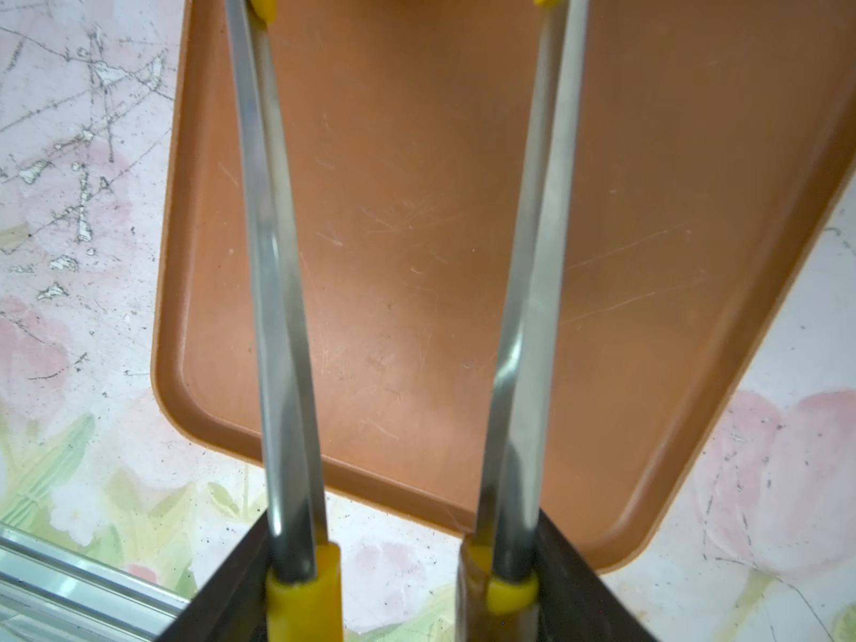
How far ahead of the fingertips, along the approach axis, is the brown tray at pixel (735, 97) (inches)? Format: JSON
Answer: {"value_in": 4.0}
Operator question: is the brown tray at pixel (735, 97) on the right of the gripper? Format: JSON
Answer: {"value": true}
